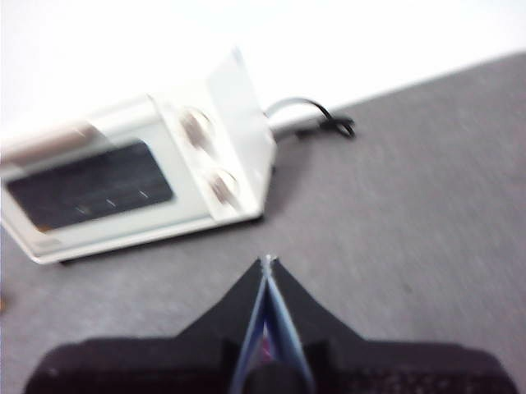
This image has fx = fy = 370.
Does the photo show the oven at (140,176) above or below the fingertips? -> Above.
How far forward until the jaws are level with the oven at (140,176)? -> About 318 millimeters.
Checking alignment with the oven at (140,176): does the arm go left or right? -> Left.
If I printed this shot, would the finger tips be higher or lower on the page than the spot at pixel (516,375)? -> Higher.
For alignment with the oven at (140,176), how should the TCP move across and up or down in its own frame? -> Left: 157 millimeters; down: 70 millimeters.
